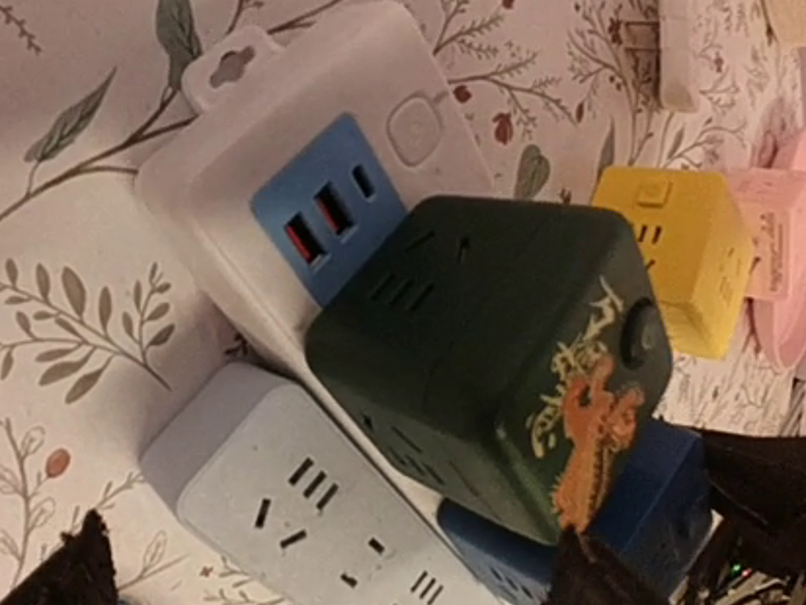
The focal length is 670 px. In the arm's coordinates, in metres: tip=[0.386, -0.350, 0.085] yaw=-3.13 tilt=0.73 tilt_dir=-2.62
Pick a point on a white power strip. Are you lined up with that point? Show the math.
White power strip: at (252, 467)
Going straight down, the gripper lands at: (135, 412)
Offset right in the image ~ 0.018 m
Offset up in the image ~ -0.009 m
Image right, in the arm's axes = (cos(yaw), sin(yaw)) = (cos(-3.13), sin(-3.13)) = (-1.000, -0.012)
Image up, in the arm's axes = (-sin(yaw), cos(yaw)) = (0.012, -1.000)
Move = offset right * image right + offset up * image up = 0.018 * (-1.000, -0.012) + (-0.009) * (0.012, -1.000) = (-0.018, 0.009) m
Target = tip + move = (0.386, -0.350) + (-0.018, 0.009) = (0.368, -0.341) m
Distance to move = sqrt((-0.018)**2 + 0.009**2) = 0.02012 m
Lined up (within 0.02 m)? 0.02012 >= 0.02, so no
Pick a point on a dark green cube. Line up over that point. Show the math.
Dark green cube: at (496, 350)
Going straight down, the gripper lands at: (135, 412)
Offset right in the image ~ 0.035 m
Offset up in the image ~ 0.029 m
Image right, in the arm's axes = (cos(yaw), sin(yaw)) = (cos(-3.13), sin(-3.13)) = (-1.000, -0.012)
Image up, in the arm's axes = (-sin(yaw), cos(yaw)) = (0.012, -1.000)
Move = offset right * image right + offset up * image up = 0.035 * (-1.000, -0.012) + 0.029 * (0.012, -1.000) = (-0.035, -0.029) m
Target = tip + move = (0.386, -0.350) + (-0.035, -0.029) = (0.351, -0.379) m
Distance to move = sqrt((-0.035)**2 + (-0.029)**2) = 0.045 m
Lined up to begin with (within 0.02 m)? 0.045 >= 0.02, so no
